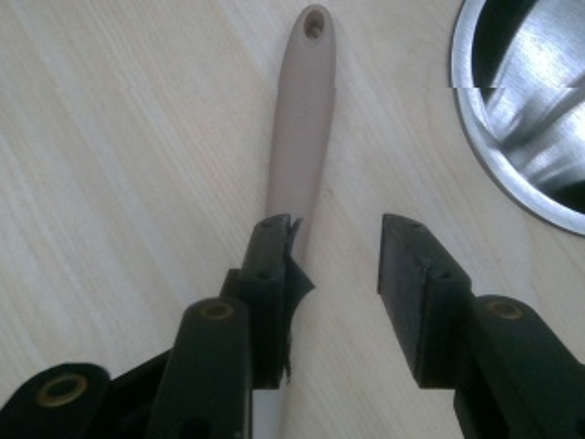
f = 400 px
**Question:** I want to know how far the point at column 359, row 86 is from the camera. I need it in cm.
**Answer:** 17.5 cm

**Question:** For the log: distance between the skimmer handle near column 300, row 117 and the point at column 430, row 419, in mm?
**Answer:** 140 mm

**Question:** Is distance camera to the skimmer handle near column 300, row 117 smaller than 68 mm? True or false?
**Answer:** False

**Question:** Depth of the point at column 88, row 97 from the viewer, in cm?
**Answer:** 17.6 cm

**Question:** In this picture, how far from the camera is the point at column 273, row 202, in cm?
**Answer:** 16.6 cm

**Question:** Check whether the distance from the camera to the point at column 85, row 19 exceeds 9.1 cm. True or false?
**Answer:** True

